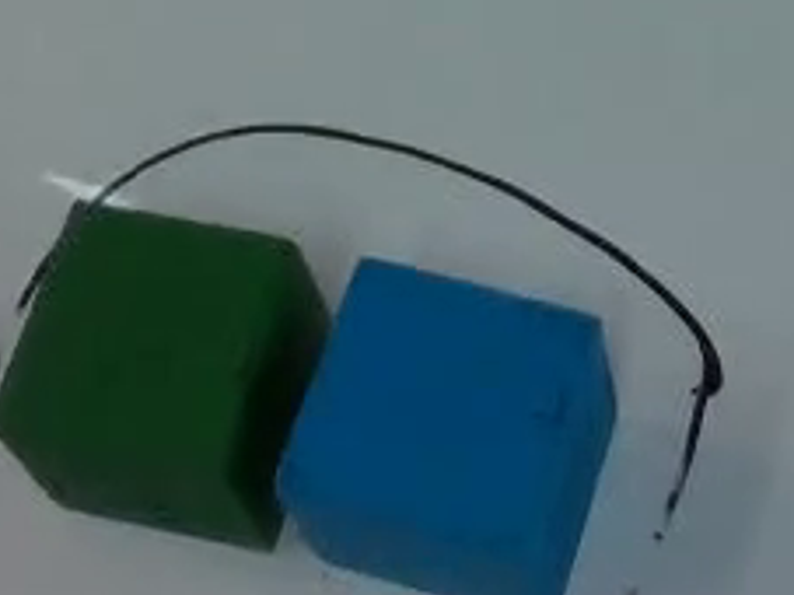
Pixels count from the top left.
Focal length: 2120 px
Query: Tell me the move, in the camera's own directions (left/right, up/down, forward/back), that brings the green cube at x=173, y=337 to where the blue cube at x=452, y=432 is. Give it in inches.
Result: Right 2.1 in, down 0.6 in, back 0.7 in.
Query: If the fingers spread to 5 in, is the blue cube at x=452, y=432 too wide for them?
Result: No.
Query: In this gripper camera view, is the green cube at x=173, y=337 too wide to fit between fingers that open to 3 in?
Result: No.
